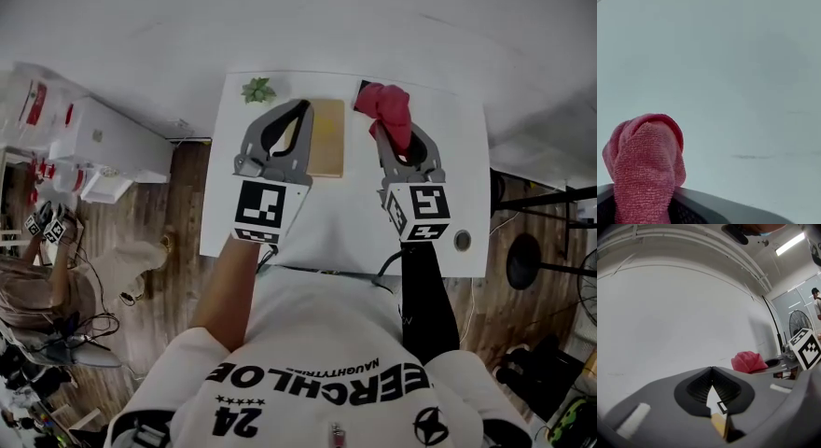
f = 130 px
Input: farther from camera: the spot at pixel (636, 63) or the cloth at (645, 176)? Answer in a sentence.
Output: The spot at pixel (636, 63), it's more distant.
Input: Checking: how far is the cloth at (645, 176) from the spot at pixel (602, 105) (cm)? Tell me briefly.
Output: Roughly 55.2 cm.
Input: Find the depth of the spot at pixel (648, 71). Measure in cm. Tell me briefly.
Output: Close to 44.4 cm.
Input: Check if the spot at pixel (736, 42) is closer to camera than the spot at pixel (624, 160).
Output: Nope.
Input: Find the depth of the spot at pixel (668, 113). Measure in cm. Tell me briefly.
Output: Looks like 40.6 cm.
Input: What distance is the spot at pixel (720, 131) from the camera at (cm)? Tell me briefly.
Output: Somewhere near 38.5 cm.
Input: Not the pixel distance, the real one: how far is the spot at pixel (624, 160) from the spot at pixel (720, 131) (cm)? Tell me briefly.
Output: About 32.9 cm apart.
